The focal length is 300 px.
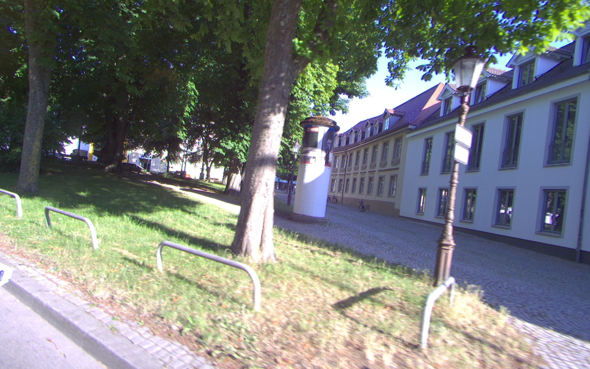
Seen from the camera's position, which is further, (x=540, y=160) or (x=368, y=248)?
(x=540, y=160)

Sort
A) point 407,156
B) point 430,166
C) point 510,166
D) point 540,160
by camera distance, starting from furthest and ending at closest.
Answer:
point 407,156 > point 430,166 > point 510,166 > point 540,160

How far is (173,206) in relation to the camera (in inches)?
403

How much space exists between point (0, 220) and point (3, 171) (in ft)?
37.1

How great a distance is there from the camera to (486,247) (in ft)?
42.3

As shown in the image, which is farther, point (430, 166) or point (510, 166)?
point (430, 166)

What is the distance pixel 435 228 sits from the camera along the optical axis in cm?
1891

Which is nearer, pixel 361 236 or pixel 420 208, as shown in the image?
pixel 361 236

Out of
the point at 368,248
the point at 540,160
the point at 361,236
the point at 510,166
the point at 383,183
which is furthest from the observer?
the point at 383,183

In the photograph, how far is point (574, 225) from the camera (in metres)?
11.9

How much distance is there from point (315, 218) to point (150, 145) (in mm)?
37105

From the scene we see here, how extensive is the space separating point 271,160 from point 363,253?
156 inches

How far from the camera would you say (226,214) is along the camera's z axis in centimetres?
1046

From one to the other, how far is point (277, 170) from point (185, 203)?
7532 mm

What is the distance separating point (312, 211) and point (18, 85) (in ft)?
88.2

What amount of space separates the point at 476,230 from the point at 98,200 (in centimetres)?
1796

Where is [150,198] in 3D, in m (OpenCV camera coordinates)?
(-5.36, 0.19, 11.15)

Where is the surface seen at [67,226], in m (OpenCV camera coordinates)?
(-4.45, 0.62, 5.89)

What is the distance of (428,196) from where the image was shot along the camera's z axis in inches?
863

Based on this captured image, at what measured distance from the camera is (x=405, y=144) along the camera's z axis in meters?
26.4

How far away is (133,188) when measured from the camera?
13383 mm

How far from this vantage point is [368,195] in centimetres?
3306

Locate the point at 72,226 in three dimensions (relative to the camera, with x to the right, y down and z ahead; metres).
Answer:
(-4.37, 0.63, 5.94)
